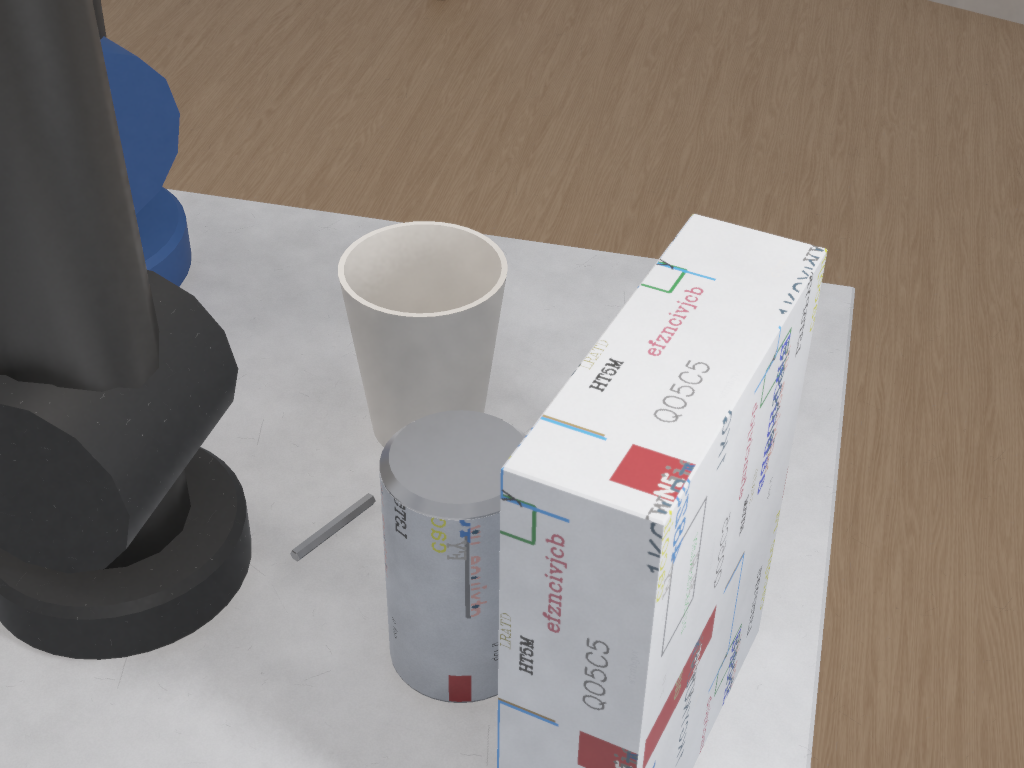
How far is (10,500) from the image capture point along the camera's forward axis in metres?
0.62

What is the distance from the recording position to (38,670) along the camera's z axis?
25.95 inches

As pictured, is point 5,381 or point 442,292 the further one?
point 442,292

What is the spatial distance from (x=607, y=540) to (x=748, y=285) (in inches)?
5.14

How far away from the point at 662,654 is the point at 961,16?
2.73 metres

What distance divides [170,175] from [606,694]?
2.06 meters

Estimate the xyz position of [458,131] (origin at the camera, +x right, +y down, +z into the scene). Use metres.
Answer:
(-0.094, -0.443, 2.537)

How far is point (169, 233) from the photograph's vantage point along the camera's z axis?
88.0cm

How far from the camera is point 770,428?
54.9 cm

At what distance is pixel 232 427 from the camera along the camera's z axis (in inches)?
31.24

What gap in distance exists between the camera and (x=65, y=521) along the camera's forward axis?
0.62 metres

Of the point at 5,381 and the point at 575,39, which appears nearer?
the point at 5,381

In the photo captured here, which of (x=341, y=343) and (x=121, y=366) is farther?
(x=341, y=343)

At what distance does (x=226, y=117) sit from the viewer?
2.56 metres

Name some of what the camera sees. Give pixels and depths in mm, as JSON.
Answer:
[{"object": "cup", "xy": [422, 345], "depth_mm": 713}, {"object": "can", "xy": [445, 551], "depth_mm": 584}]

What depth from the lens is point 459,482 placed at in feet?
1.91

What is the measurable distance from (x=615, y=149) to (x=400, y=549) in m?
1.97

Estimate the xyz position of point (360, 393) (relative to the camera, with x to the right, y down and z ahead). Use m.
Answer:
(-0.086, 0.005, 0.818)
